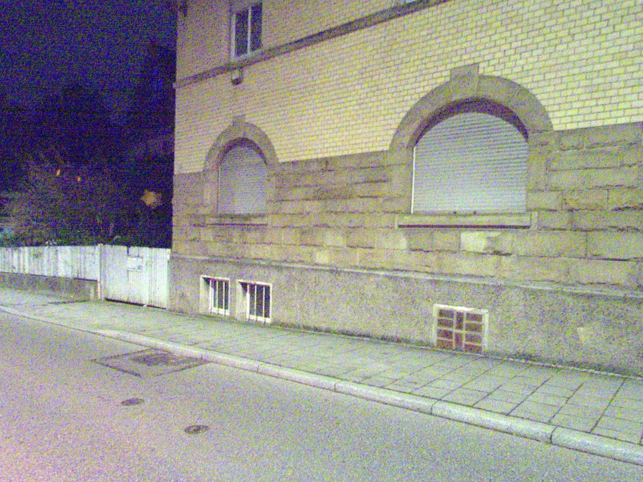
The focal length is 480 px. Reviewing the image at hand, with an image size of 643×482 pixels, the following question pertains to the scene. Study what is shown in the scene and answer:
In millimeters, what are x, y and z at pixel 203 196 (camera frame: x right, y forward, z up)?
(-2505, 10158, 913)

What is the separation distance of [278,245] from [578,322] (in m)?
4.95

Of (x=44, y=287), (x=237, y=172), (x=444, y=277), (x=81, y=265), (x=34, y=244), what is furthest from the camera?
(x=34, y=244)

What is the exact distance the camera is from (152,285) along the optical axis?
11541mm

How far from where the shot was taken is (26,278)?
1647cm

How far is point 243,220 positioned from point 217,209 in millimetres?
1132

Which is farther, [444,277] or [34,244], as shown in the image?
[34,244]

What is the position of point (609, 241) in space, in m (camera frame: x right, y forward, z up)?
(3.16, 5.35, -0.01)

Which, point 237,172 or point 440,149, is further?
point 237,172

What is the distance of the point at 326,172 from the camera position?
798cm

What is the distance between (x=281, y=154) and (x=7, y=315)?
809 cm

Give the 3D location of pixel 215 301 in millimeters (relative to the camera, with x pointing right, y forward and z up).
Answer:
(-2270, 10263, -1259)

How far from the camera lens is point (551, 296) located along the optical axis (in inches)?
224

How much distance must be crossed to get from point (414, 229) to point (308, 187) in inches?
85.6

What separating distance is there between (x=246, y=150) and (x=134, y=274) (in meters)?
4.87

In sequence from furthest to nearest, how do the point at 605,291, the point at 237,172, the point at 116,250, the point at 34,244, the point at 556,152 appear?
the point at 34,244, the point at 116,250, the point at 237,172, the point at 556,152, the point at 605,291

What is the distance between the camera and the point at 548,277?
226 inches

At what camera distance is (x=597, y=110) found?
549 centimetres

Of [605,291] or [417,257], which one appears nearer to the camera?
[605,291]

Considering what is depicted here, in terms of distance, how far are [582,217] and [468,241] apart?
1367 mm

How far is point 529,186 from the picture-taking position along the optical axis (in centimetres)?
607

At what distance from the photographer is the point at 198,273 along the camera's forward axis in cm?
1017

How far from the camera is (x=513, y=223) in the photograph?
19.8 ft
